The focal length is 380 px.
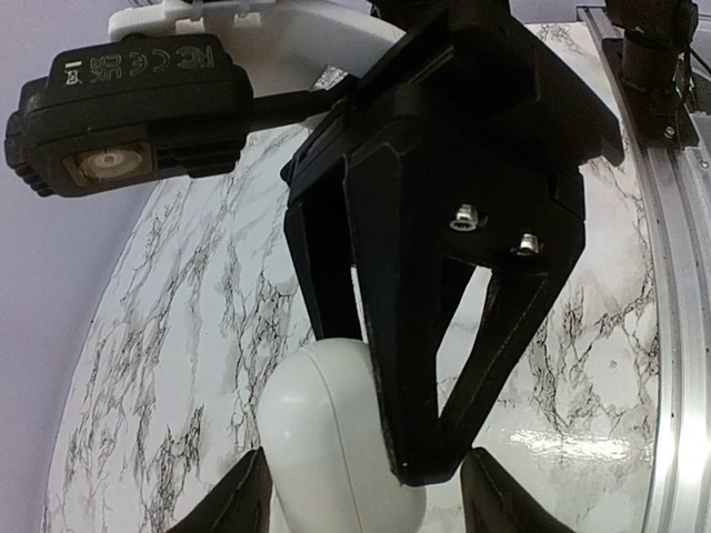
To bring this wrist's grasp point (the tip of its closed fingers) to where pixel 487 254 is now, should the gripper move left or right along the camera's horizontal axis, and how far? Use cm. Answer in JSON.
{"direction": "right", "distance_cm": 3.0}

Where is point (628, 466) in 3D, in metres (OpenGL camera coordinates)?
(0.172, -0.125, -0.179)

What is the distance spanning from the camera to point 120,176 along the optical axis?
76mm

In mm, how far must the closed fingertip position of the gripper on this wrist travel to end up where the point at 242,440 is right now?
251

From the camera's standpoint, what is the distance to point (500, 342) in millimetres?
87

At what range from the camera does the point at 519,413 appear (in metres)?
0.228

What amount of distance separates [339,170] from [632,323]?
9.62 inches

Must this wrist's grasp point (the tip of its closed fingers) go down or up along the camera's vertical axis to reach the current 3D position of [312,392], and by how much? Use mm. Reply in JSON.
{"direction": "up", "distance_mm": 27}

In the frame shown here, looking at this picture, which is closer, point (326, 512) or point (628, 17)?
point (326, 512)

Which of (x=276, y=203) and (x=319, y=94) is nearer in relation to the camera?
(x=319, y=94)

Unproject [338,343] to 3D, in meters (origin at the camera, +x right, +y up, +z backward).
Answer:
(-0.006, -0.016, -0.087)

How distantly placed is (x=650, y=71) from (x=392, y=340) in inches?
15.78

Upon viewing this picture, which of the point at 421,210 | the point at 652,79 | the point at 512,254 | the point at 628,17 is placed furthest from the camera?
the point at 652,79

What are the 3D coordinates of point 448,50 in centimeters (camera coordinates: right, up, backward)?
(1.7, 4.4, -6.3)

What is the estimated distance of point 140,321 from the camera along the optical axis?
43.5cm

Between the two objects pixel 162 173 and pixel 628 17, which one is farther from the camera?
pixel 628 17

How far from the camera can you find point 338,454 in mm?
75

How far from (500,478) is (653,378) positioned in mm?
210

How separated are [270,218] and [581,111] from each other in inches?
15.01

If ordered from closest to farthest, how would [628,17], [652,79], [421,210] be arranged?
[421,210] → [628,17] → [652,79]

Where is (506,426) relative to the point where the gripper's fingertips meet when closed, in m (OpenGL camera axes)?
(0.096, -0.050, -0.134)

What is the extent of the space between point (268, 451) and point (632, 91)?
0.436 meters

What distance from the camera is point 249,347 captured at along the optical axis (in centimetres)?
34.3

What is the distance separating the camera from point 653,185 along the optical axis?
0.255 m

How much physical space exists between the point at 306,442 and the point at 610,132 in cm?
10.3

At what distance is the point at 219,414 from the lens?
0.320 metres

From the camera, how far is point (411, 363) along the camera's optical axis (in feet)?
0.243
